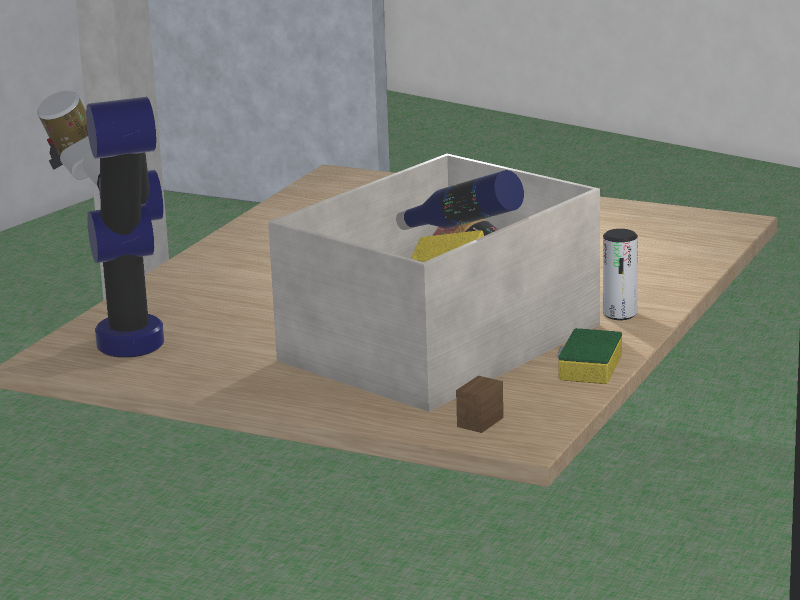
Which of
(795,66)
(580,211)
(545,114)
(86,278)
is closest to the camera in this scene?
(580,211)

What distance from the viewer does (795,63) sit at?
6172 mm

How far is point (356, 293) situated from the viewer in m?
2.930

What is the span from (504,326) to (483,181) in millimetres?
214

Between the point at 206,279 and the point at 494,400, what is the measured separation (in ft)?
2.460

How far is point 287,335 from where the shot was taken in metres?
3.057

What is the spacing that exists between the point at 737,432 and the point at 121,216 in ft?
6.413

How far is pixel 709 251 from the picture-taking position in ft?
11.353

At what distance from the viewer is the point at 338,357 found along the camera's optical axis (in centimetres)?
299.6

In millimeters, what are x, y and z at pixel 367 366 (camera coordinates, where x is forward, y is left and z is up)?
(2960, 46, -95)

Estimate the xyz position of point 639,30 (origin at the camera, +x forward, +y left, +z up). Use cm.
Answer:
(649.0, -74.9, 84.3)

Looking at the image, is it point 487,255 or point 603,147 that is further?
point 603,147

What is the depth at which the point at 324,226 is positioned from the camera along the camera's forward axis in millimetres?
3095

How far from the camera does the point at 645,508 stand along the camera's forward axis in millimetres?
4242

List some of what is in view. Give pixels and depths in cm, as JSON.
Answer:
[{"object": "bottle", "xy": [466, 202], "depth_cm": 303.3}, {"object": "block", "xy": [479, 404], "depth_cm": 281.7}]

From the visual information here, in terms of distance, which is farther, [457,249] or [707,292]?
[707,292]

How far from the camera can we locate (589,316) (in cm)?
315.1

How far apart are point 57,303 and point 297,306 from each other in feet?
8.287
